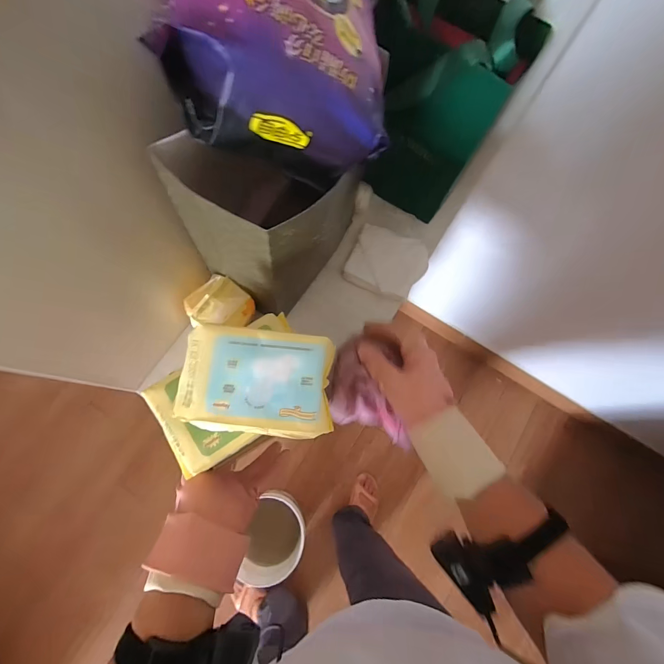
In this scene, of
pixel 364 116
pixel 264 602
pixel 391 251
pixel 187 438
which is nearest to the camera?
pixel 364 116

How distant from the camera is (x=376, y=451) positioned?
1125 mm

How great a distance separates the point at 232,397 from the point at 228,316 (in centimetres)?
17.8

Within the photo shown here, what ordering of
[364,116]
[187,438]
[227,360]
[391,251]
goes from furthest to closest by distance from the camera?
[391,251] → [187,438] → [227,360] → [364,116]

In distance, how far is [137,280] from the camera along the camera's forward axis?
1.309 feet

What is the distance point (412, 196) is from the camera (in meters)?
0.526

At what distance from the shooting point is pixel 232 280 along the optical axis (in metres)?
0.417

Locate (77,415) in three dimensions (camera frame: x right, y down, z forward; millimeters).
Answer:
(-916, 300, 1216)

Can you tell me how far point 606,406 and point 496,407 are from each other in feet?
1.644

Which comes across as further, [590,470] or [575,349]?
[575,349]

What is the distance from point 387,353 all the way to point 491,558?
0.216m

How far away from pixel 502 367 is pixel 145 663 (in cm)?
115.5

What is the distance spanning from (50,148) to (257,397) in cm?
28.8

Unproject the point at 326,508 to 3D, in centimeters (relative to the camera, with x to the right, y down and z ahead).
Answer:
(-1.7, 55.4, 105.6)

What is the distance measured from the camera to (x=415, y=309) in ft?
4.019

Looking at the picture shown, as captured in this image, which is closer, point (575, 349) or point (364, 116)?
point (364, 116)

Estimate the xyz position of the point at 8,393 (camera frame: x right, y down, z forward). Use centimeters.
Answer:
(-107.7, 20.6, 112.4)

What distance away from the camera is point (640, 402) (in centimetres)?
111.5

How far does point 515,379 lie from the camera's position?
3.756 ft

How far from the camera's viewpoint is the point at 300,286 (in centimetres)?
46.5

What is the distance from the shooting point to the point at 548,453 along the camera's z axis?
1.184 metres

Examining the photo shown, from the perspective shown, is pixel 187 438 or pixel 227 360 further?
pixel 187 438

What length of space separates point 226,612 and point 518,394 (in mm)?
1137
